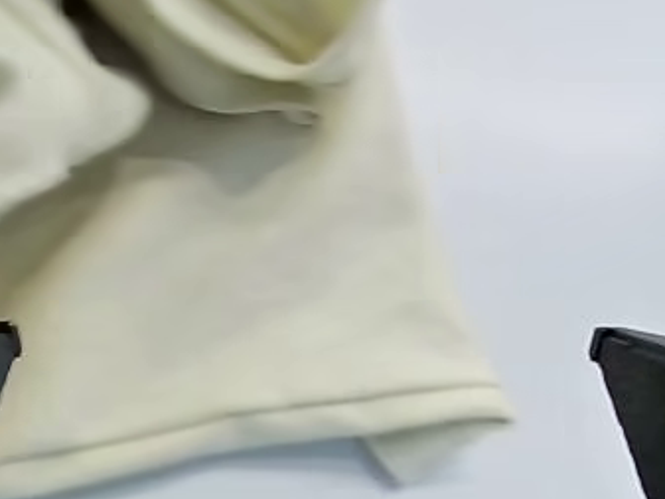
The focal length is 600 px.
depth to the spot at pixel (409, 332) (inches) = 5.8
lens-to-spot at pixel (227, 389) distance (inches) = 4.8
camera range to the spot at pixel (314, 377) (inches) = 5.1
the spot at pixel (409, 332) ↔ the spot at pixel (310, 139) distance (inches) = 2.1
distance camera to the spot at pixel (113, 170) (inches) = 4.9
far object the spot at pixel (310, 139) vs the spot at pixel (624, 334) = spot at pixel (310, 139)
